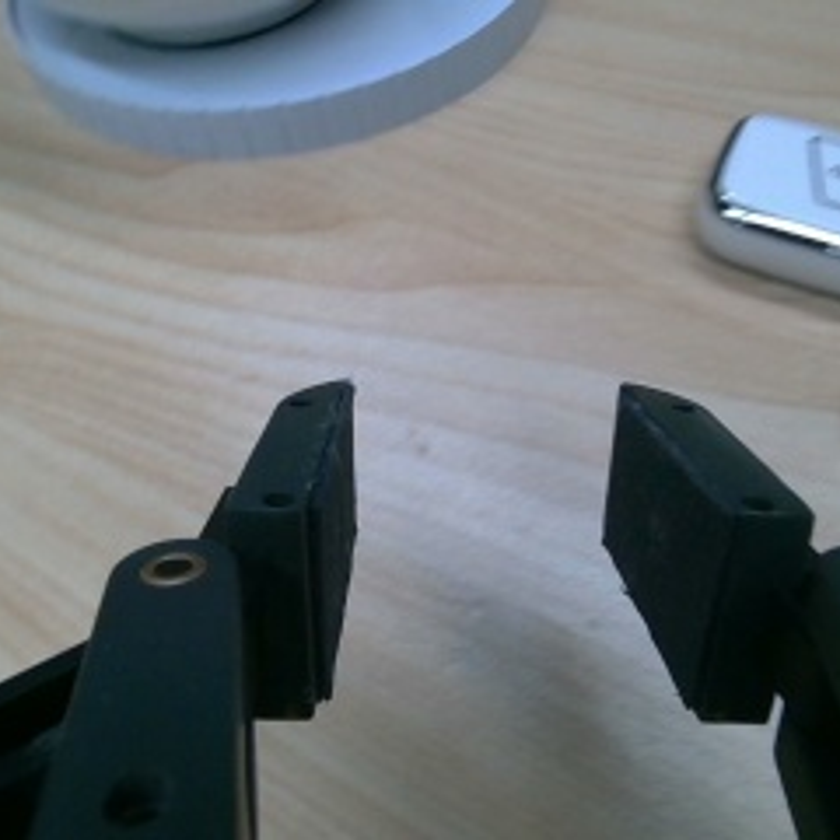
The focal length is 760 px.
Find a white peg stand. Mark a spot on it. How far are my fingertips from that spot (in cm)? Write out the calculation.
Where the fingertips would meet: pixel (482, 464), depth ≈ 11.2 cm
White peg stand: pixel (295, 89), depth ≈ 19.4 cm
Ahead = object depth − fingertip depth = 19.4 − 11.2 = 8.2 cm
Right of the fingertips ≈ -4.1 cm
Down from the fingertips ≈ -9.1 cm
Distance = √(ahead² + right² + down²) = √(8.2² + (-4.1)² + (-9.1)²) = 12.9 cm
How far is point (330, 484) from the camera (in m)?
0.083
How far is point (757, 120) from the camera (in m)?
0.174
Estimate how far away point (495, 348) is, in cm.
16.3
